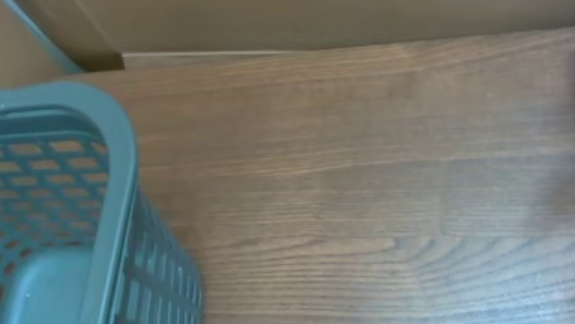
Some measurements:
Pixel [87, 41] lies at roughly 72.0 cm from the camera.
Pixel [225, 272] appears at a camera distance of 52.9 cm.
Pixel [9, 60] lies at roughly 66.0 cm from the camera.
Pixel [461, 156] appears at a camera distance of 54.3 cm.
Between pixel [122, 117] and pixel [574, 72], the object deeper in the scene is pixel [574, 72].
